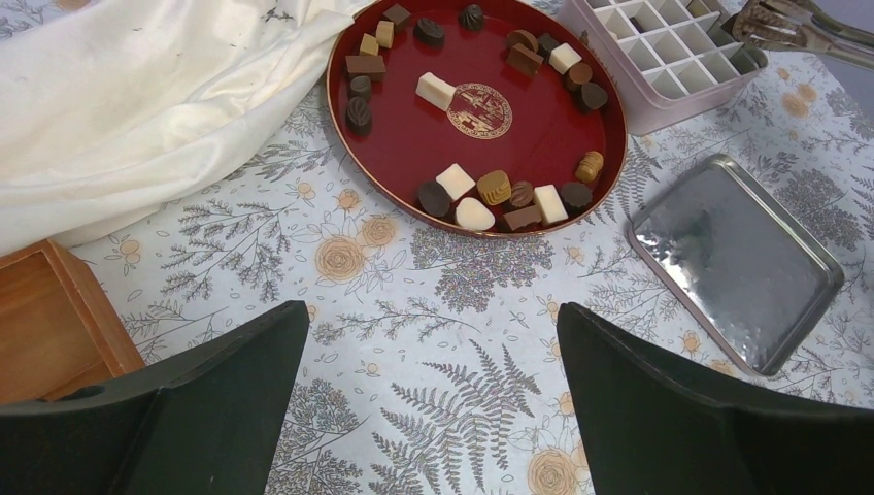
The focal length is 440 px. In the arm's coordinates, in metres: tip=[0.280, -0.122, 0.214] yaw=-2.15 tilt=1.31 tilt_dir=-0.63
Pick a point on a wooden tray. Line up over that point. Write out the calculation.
Wooden tray: at (41, 320)
Where the gripper would land: (383, 390)
Error right in the image: about -0.235 m
Error up in the image: about 0.038 m
Image right, in the arm's axes = (cos(yaw), sin(yaw)) = (cos(-2.15), sin(-2.15)) = (-0.547, -0.837)
Image up, in the arm's axes = (-sin(yaw), cos(yaw)) = (0.837, -0.547)
Move = error right * image right + error up * image up = -0.235 * (-0.547, -0.837) + 0.038 * (0.837, -0.547) = (0.160, 0.176) m
Target = tip + move = (0.280, -0.122) + (0.160, 0.176) = (0.440, 0.054) m
Distance to move = sqrt(0.160^2 + 0.176^2) = 0.238 m
Lined up before moving (within 0.02 m)? 0.238 >= 0.02, so no
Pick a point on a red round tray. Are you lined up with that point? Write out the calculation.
Red round tray: at (407, 145)
Where the gripper would land: (383, 390)
Error right in the image: about 0.010 m
Error up in the image: about 0.219 m
Image right, in the arm's axes = (cos(yaw), sin(yaw)) = (cos(-2.15), sin(-2.15)) = (-0.547, -0.837)
Image up, in the arm's axes = (-sin(yaw), cos(yaw)) = (0.837, -0.547)
Move = error right * image right + error up * image up = 0.010 * (-0.547, -0.837) + 0.219 * (0.837, -0.547) = (0.178, -0.128) m
Target = tip + move = (0.280, -0.122) + (0.178, -0.128) = (0.458, -0.250) m
Distance to move = sqrt(0.178^2 + (-0.128)^2) = 0.219 m
Lined up (within 0.02 m)? 0.219 >= 0.02, so no
